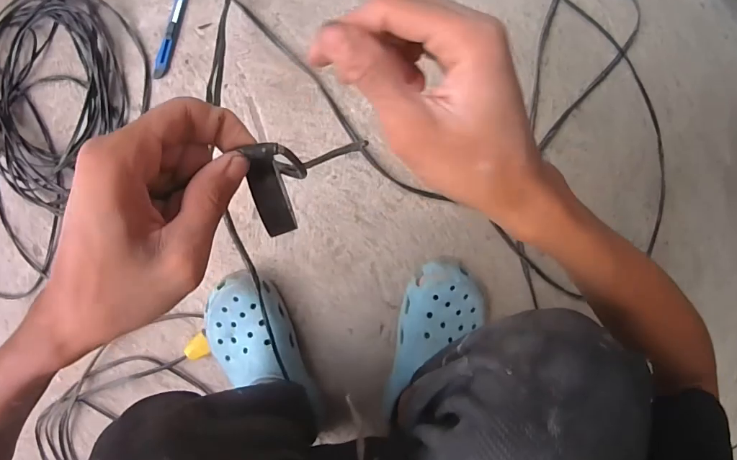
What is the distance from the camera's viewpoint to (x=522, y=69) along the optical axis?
1.836 ft

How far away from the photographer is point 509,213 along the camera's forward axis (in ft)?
0.674

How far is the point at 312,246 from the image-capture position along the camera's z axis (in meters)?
0.578

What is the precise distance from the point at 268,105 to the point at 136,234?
16.36 inches

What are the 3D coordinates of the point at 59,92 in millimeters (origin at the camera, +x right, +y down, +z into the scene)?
(-447, -209, 516)

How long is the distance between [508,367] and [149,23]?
1.950 ft

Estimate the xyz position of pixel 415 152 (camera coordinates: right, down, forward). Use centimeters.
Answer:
(2.1, -3.4, 19.3)

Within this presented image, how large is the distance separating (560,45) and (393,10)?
489 millimetres

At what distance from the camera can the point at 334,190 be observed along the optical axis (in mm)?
571

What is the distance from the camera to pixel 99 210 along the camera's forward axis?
0.504 ft

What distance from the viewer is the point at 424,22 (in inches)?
6.84

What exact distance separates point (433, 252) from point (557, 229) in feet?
1.238

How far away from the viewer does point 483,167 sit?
19.3 centimetres

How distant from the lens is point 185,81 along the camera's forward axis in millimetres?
531

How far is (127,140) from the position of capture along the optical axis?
0.158 m

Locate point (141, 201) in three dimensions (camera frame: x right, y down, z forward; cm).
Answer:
(-9.3, -1.2, 16.5)
